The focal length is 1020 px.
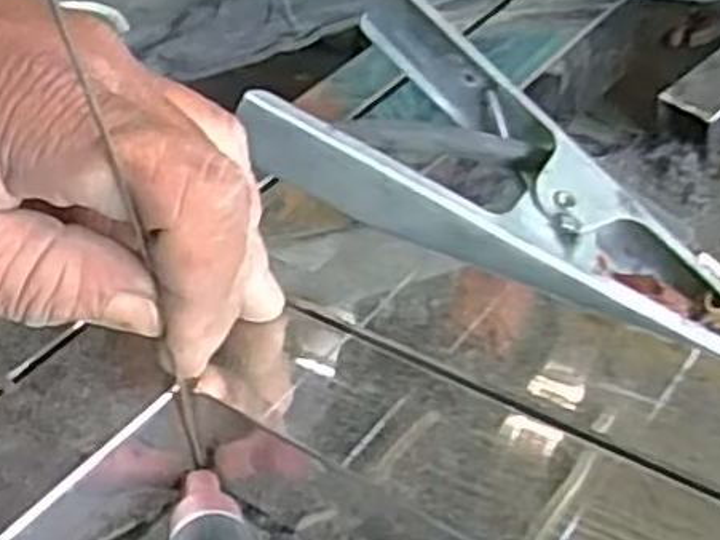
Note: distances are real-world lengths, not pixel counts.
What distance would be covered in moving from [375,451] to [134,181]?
86 millimetres

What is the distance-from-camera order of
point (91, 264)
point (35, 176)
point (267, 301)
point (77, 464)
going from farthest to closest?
point (267, 301)
point (77, 464)
point (91, 264)
point (35, 176)

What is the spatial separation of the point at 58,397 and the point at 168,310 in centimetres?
6.0

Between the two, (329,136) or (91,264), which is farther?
(329,136)

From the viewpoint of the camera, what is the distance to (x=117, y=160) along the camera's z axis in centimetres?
19.3

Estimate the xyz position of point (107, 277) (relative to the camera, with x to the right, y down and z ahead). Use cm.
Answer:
(-5.6, 0.2, 22.1)

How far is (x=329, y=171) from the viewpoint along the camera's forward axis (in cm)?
29.4

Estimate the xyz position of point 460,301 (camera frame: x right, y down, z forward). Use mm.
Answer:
(27, 8, 275)

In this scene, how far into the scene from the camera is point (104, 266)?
0.723 feet

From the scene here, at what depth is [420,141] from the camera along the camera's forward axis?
0.324 metres

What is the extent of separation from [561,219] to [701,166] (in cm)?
13.6

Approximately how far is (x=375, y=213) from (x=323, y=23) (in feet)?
0.475

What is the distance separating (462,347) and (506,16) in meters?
0.194

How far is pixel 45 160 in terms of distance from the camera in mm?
194

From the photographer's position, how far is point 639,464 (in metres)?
0.229

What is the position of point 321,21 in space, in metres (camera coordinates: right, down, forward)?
(-0.016, -0.101, 0.415)

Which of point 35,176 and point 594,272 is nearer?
point 35,176

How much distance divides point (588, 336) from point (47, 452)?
0.138 m

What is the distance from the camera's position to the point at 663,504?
8.71 inches

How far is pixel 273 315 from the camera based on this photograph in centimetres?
27.5

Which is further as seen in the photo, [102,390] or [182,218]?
[102,390]

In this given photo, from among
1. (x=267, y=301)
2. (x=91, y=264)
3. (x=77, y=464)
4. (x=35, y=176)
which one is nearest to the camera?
(x=35, y=176)

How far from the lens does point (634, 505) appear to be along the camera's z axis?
221 millimetres
